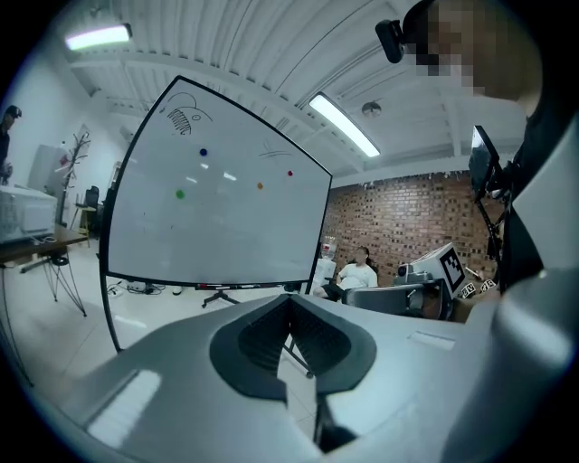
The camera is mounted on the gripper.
Is point x=318, y=279 nearer to the point the photo was taken from than the blue magnet? Yes or no?
no
From point x=384, y=151, how far is point x=237, y=147 (feet)?
approximately 8.4 feet
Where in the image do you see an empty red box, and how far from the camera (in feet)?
can't see any empty red box
Find a red magnet. Give the pixel, then the depth in feet.
x=290, y=172, 2.6 feet
Please compare point x=345, y=272 and point x=232, y=283 and say which is nearer to the camera.
point x=232, y=283
